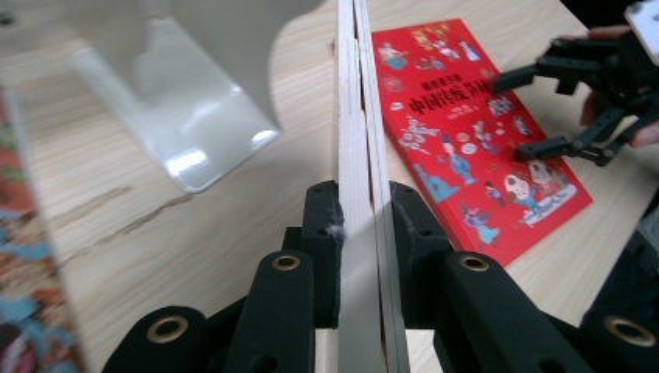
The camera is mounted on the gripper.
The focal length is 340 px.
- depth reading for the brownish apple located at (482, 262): not visible
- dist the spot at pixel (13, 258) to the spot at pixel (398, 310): 19.1 centimetres
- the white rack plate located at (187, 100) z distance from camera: 25.0 centimetres
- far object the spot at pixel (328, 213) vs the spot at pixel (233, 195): the spot at pixel (233, 195)
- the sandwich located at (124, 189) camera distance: no sandwich visible
